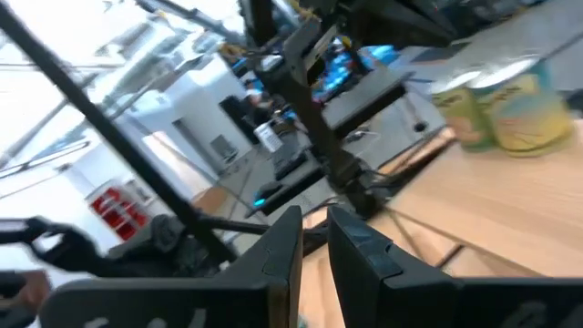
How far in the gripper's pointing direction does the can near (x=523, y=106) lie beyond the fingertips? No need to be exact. 0.21 meters
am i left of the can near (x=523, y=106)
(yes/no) Yes
